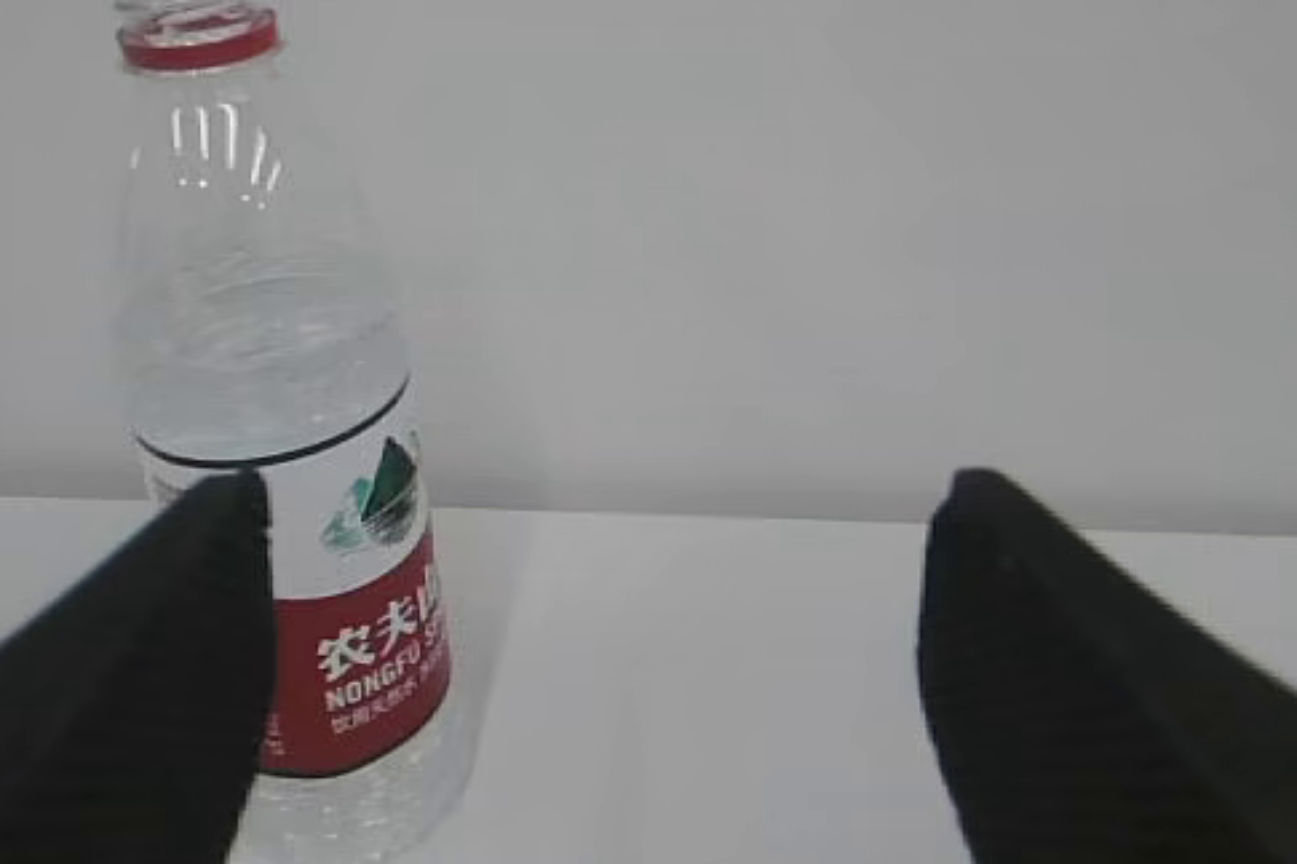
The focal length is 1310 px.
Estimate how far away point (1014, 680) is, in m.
0.097
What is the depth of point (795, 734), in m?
0.361
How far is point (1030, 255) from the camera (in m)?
0.409
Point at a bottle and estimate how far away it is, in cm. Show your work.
Location: (258, 338)
Opposite edges: (134, 435), (411, 388)
Size in the image = √((411 - 134)² + (435 - 388)²) = 281 px
True size ≈ 6.0 cm
Depth = focal length × true size / size in the image = 1310 × 6.0 / 281 = 28.0 cm
